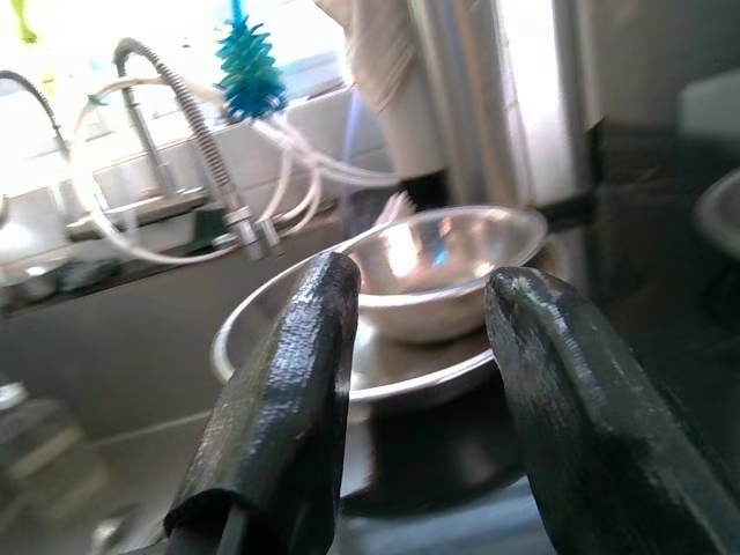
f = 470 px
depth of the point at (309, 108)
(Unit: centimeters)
roughly 57.1 centimeters
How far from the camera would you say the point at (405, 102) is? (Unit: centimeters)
roughly 44.2 centimeters
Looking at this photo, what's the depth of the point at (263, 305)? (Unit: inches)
roughly 11.3 inches
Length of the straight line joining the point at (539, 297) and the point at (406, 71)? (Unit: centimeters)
roughly 40.3 centimeters
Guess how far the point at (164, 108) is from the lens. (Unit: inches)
roughly 22.5 inches
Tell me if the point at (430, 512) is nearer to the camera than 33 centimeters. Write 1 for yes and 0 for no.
1
